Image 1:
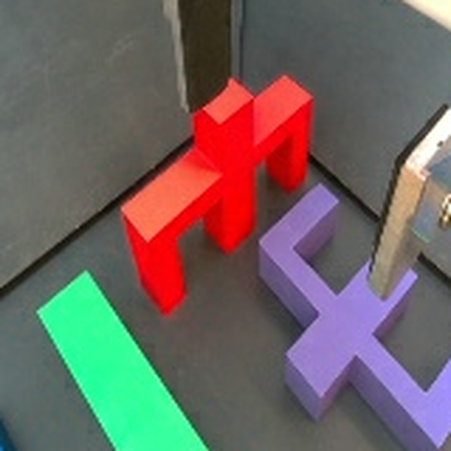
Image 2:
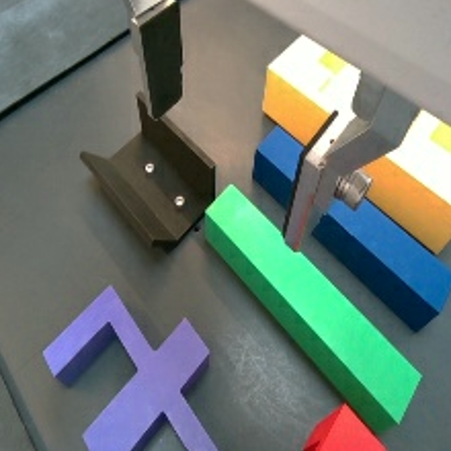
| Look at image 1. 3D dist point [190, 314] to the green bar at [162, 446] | 9.5 cm |
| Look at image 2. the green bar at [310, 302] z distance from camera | 27.1 cm |
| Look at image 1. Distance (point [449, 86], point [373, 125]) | 6.1 cm |
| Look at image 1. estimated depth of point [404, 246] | 13.2 cm |
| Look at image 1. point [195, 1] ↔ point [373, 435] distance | 23.0 cm |
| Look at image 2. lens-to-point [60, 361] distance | 24.6 cm |
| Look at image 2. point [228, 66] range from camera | 45.6 cm |
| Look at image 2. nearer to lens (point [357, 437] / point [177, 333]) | point [357, 437] |
